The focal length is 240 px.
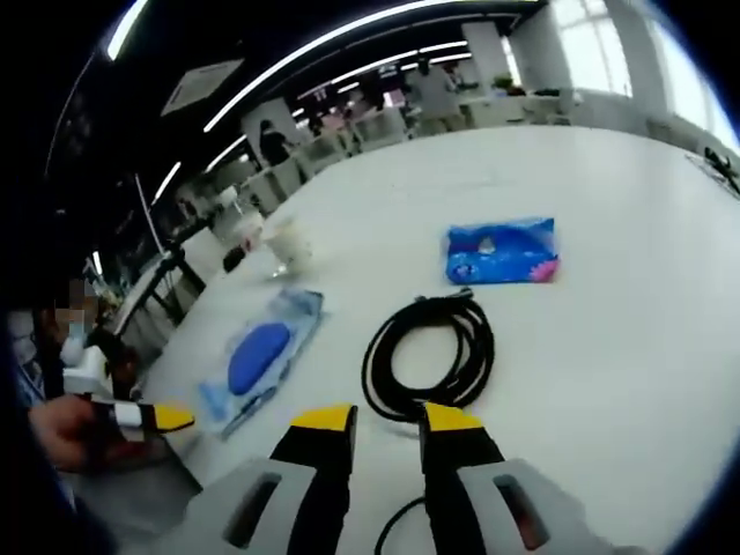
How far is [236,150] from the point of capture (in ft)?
11.781

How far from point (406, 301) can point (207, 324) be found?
0.397m

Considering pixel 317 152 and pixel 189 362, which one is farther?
pixel 317 152

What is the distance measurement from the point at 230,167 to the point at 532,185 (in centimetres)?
508.1

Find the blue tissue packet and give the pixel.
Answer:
[504, 251]

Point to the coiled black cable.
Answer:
(430, 356)

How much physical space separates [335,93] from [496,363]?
349.6cm

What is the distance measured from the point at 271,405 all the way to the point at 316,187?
75.8 cm

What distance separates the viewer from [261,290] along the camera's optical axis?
390 mm

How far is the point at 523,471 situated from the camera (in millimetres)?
46

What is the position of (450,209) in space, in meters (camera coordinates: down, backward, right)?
(-0.123, -0.363, 0.109)

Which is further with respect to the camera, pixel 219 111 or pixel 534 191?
pixel 219 111

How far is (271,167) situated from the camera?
2.804 metres

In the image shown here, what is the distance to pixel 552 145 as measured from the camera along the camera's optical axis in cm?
46.6

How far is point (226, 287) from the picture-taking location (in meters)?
0.477

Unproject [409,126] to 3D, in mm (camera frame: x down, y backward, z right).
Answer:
(-1700, -2170, 304)

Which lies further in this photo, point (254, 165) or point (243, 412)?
point (254, 165)

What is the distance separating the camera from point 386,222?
39.9cm

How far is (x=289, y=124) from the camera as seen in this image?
11.464 feet
